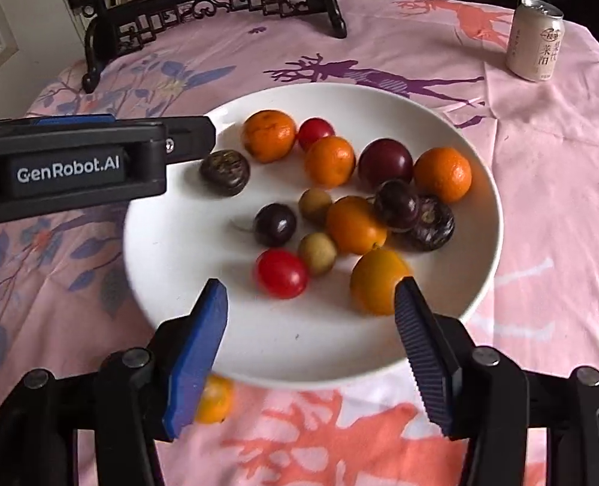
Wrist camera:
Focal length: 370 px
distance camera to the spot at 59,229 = 29 cm
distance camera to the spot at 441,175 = 23 cm
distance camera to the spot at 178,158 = 14 cm
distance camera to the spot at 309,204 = 24 cm
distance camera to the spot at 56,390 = 7 cm
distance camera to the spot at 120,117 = 39 cm
